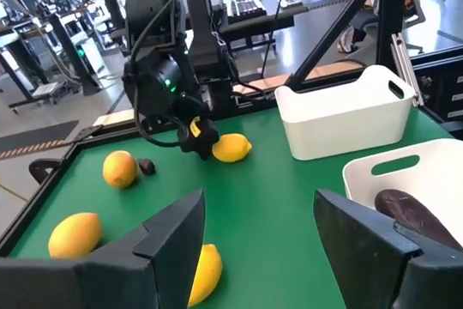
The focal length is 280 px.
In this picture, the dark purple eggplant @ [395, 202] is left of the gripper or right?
Right

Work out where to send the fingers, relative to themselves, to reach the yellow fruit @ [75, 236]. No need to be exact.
229 mm to the left / 172 mm down / 217 mm forward

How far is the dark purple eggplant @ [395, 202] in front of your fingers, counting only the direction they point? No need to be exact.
171 mm

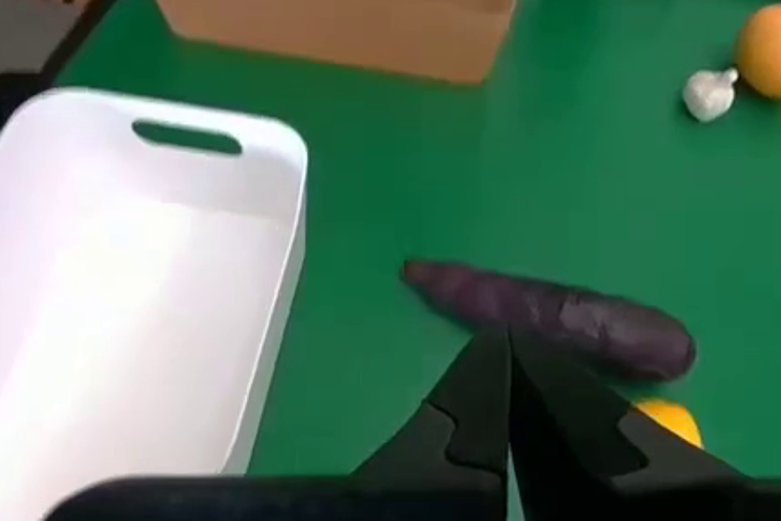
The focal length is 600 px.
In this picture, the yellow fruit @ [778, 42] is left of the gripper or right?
Right

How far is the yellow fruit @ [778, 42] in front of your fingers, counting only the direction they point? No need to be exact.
364 mm

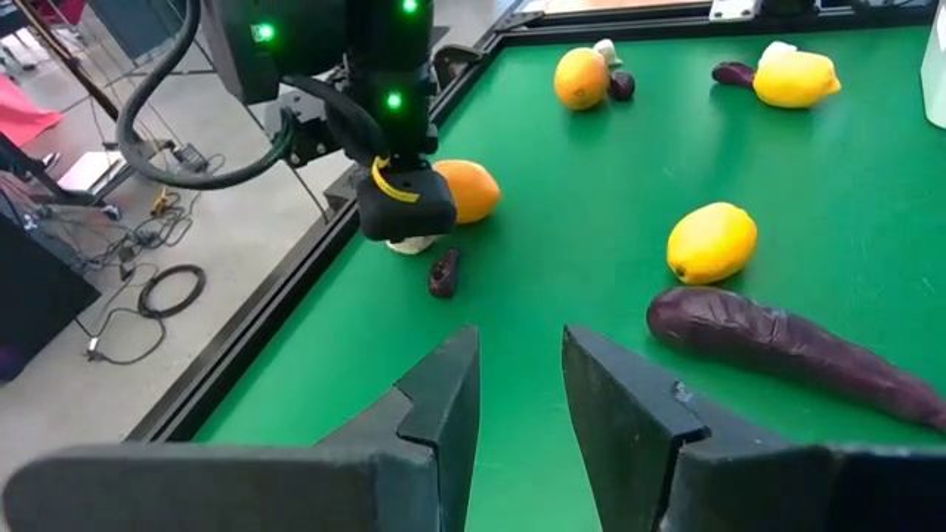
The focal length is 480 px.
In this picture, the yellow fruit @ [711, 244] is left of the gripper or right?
Right

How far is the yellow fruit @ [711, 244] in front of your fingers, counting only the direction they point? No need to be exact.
211 mm

